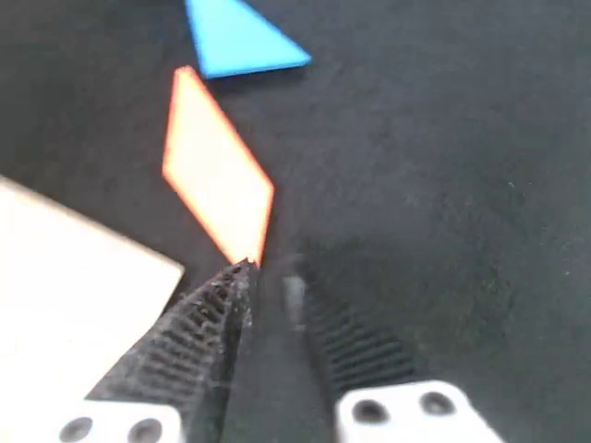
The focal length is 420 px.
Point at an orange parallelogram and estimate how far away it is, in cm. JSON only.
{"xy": [216, 175], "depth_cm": 14.9}
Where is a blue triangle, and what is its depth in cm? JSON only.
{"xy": [237, 38], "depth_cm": 14.1}
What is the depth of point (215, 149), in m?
0.148
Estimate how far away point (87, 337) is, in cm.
14.9
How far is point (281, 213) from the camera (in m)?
0.158
